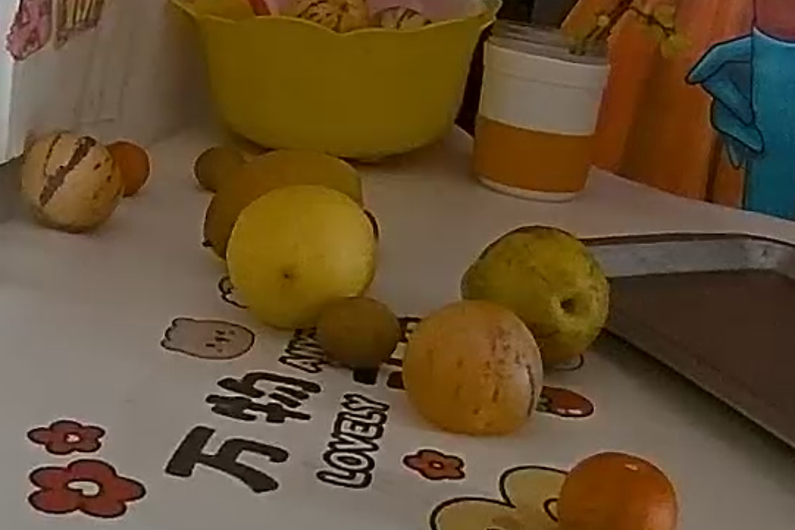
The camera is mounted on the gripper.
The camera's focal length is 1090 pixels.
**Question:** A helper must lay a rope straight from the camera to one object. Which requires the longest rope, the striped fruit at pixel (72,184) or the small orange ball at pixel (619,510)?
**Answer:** the striped fruit

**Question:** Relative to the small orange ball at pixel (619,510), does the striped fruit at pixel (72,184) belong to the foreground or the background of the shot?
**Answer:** the background

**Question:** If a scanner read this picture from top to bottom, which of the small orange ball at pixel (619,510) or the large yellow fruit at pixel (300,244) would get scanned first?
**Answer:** the large yellow fruit

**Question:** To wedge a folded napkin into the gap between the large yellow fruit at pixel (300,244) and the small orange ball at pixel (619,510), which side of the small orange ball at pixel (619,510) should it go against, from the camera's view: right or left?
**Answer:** left

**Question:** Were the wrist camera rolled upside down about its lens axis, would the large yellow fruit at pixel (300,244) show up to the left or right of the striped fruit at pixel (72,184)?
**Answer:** left

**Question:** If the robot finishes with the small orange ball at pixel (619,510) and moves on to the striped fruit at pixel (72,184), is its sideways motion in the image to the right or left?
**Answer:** left

